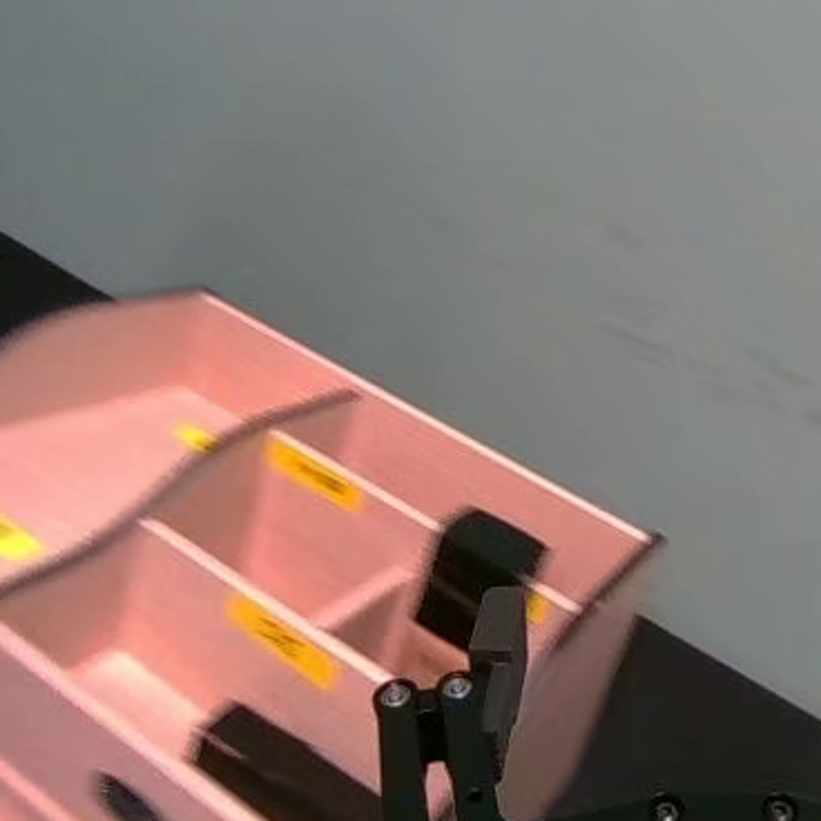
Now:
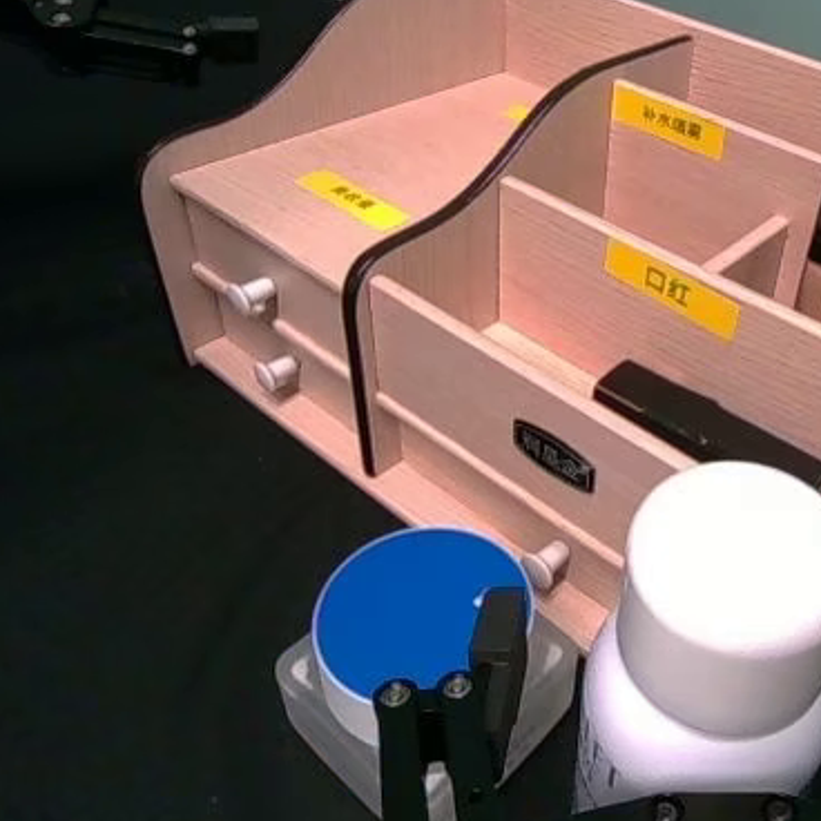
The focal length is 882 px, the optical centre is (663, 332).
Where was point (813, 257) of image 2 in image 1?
[420, 612]
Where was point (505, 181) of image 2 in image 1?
[145, 524]
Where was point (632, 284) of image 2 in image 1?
[248, 632]
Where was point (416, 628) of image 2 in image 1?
out of view
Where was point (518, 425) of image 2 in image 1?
[102, 777]
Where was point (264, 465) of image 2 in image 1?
out of view
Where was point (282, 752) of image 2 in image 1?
out of view
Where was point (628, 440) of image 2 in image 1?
[204, 804]
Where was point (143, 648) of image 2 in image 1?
out of view
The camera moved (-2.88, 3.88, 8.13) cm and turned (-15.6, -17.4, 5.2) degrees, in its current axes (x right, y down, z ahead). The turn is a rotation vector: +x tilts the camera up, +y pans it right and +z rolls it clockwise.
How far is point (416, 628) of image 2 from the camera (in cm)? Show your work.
Same point in image 1: out of view, so can't triangulate
Depth ~ 21.7 cm
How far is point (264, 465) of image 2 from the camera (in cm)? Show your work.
Same point in image 1: out of view, so can't triangulate
Depth ~ 31.9 cm
